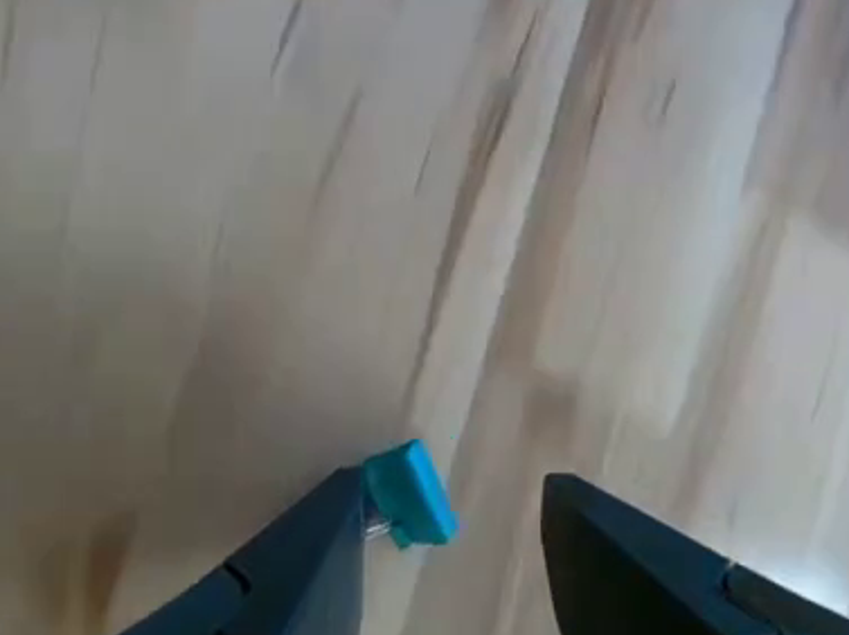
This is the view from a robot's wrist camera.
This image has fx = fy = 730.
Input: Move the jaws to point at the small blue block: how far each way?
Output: left 8mm; up 1mm
